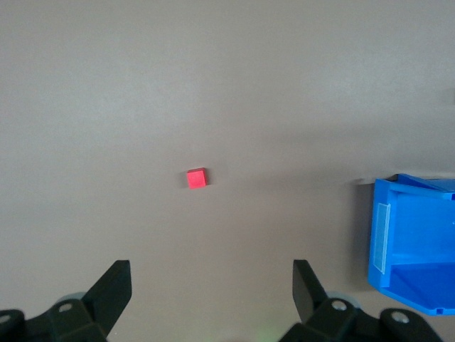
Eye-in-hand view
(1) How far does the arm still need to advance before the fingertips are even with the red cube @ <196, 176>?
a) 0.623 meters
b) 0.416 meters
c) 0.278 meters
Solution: b
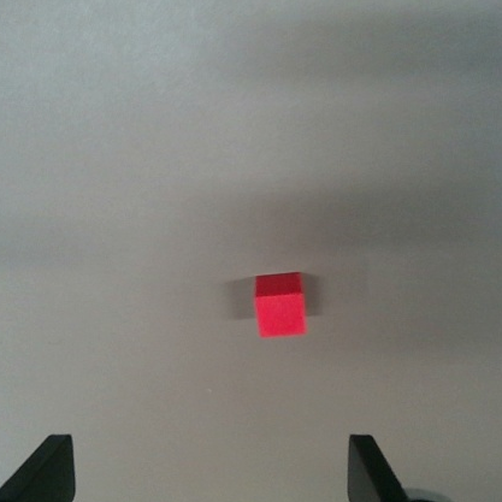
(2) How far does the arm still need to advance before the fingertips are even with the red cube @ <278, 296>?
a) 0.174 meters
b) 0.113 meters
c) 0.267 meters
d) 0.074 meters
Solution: a
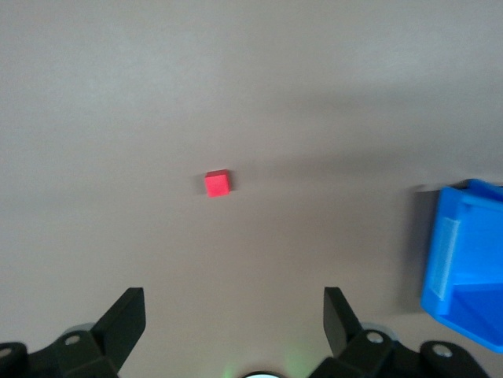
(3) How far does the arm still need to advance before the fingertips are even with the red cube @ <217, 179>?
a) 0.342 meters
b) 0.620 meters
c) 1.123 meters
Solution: a
